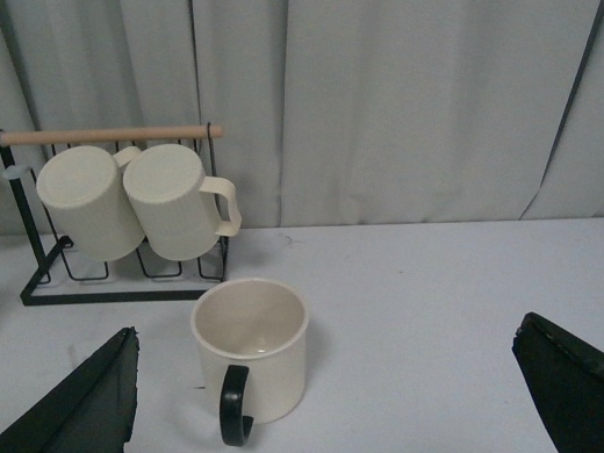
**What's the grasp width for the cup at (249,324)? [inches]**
~3.2 inches

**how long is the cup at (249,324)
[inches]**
~4.6 inches

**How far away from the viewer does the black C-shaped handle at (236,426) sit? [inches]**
~12.6 inches

